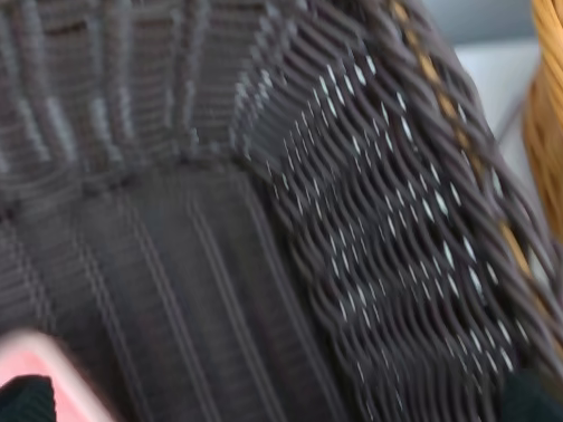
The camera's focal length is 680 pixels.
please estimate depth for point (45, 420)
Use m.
0.113 m

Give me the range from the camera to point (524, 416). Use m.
0.109 m

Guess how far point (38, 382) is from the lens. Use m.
0.113 m

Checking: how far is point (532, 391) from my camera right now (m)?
0.108 m

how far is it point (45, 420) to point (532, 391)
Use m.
0.080 m

